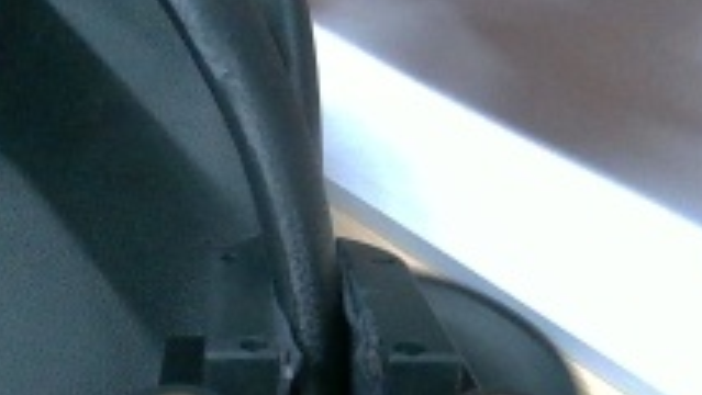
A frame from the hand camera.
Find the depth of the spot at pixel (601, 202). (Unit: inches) 10.7
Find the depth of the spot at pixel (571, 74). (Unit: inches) 12.3
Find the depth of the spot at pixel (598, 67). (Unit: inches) 12.4
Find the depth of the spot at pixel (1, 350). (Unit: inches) 3.8
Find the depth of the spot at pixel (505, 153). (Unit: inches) 11.2
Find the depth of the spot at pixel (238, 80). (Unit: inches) 3.0
